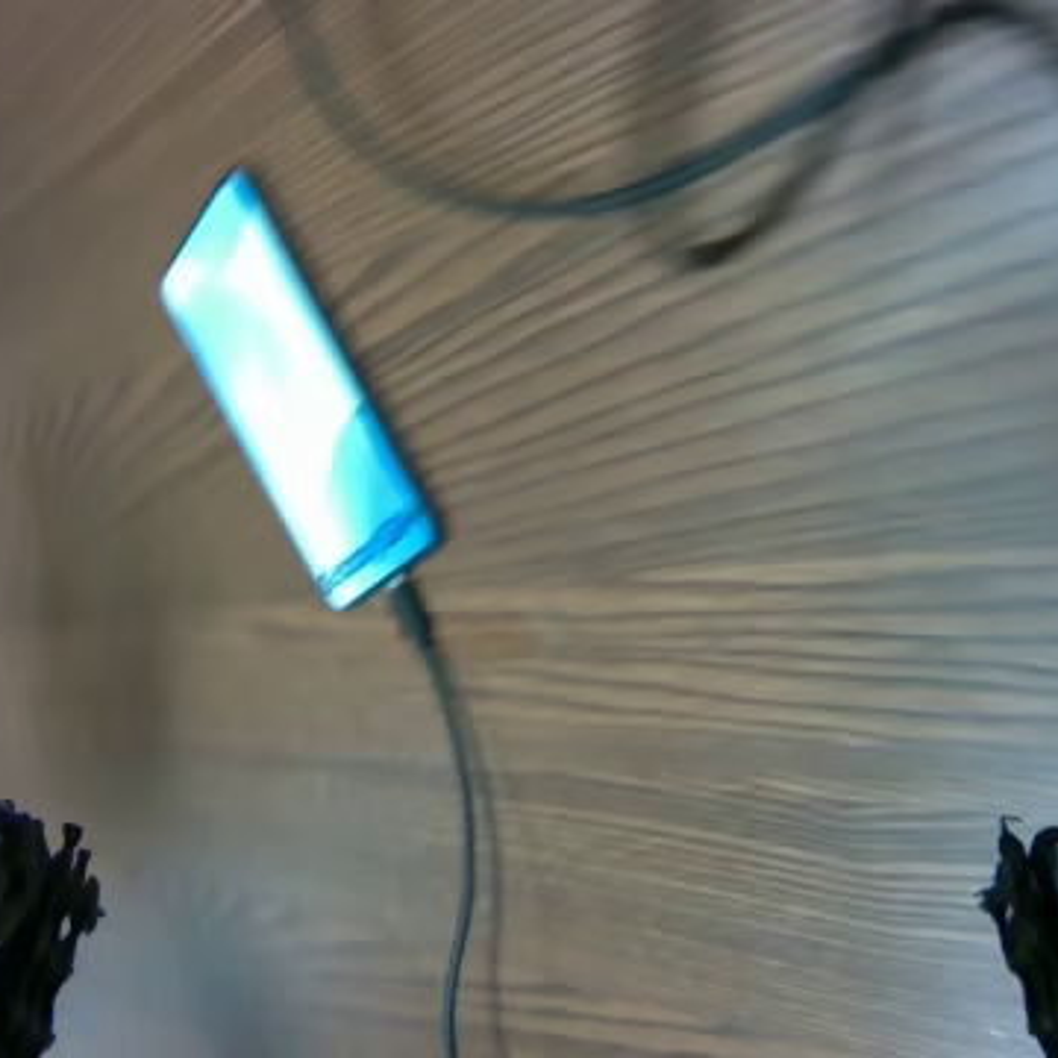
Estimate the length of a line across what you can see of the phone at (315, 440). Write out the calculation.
Physical size ≈ 15.6 cm
Edges: (197, 219), (390, 579)
Apparent size = √((390 − 197)² + (579 − 219)²) = 408 px
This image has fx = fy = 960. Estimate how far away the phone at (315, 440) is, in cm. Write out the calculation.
Depth = focal length × physical size / apparent size = 960 × 15.6 / 408 = 36.7 cm
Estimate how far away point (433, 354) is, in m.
0.321
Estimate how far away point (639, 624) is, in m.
0.301
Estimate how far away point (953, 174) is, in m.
0.213
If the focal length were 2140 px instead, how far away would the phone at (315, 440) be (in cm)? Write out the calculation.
Depth = focal length × physical size / apparent size = 2140 × 15.6 / 408 = 81.8 cm
